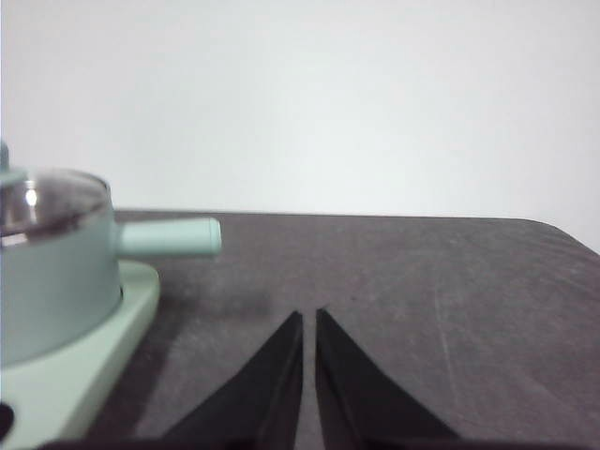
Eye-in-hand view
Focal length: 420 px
Robot, how far forward along the approach axis is the steamer at x=52, y=272 from your fingertips?
A. 33.9 cm B. 22.0 cm C. 14.3 cm D. 52.2 cm
C

Could you work out how far sideways the hand must move to line up with the steamer at x=52, y=272?
A. right by 16.7 cm B. left by 16.7 cm
B

